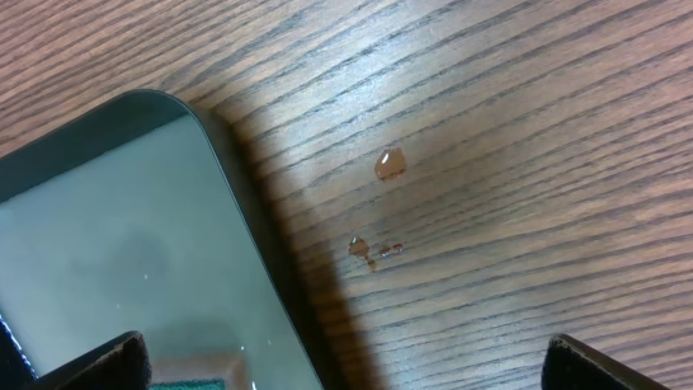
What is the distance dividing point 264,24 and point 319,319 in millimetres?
140

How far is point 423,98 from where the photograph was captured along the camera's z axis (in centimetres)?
17.7

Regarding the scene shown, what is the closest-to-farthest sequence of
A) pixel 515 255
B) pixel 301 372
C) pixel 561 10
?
pixel 561 10
pixel 515 255
pixel 301 372

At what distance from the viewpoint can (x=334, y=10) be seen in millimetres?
175

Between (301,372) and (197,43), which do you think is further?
(301,372)

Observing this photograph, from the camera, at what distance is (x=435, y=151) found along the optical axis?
0.180m

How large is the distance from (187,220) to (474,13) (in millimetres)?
159

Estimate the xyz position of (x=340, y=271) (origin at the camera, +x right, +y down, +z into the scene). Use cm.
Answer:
(-0.3, 3.7, 19.7)

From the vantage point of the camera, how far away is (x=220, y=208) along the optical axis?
19.7cm

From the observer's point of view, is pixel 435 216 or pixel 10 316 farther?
pixel 10 316

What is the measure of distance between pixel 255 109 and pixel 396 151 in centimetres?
6.6

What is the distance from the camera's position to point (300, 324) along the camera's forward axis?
17.7 centimetres

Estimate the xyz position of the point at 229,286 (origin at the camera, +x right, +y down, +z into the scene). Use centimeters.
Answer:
(-5.9, 4.6, 20.5)

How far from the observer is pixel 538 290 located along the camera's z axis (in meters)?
0.186

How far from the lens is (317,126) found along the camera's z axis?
7.28 inches

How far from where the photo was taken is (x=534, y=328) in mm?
190

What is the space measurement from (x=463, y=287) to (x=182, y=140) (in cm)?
14.8

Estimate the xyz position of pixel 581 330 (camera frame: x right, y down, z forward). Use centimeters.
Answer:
(10.8, 6.3, 18.8)

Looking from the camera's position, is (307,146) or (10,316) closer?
(307,146)

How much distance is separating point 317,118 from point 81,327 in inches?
6.85

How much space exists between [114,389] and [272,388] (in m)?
0.147

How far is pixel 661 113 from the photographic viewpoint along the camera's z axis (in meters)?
0.166

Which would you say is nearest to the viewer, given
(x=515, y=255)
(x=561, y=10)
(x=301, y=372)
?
(x=561, y=10)
